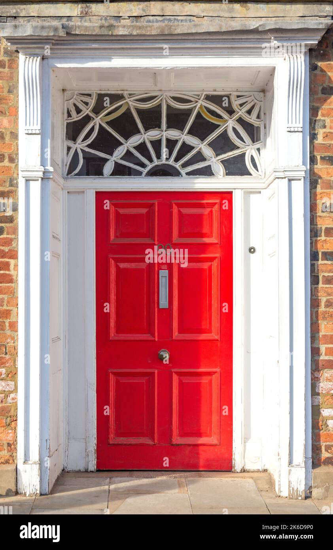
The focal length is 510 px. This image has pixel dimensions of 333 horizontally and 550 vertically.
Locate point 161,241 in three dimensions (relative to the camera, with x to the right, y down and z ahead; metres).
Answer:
(-0.05, -0.29, 4.39)

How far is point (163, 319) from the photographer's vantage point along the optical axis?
4.37 m

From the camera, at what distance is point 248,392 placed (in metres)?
4.37

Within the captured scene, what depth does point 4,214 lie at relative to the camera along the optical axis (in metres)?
3.98

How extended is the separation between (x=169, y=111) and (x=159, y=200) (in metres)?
0.77

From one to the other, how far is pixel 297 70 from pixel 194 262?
1722 millimetres

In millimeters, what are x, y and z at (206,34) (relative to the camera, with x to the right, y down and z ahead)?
(305, -1826, 3838)

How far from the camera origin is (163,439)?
14.3 feet

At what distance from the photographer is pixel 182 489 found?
4.01 metres

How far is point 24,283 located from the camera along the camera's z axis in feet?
12.8

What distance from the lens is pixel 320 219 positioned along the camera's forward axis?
13.0ft

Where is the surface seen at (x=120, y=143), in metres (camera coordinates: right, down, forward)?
(-0.40, -1.14, 4.39)

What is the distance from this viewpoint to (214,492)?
13.0ft

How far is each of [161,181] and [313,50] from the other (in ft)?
5.16

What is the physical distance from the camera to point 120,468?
171 inches

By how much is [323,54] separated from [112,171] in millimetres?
1931

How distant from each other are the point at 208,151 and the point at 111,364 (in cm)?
203

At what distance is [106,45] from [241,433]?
3338 mm
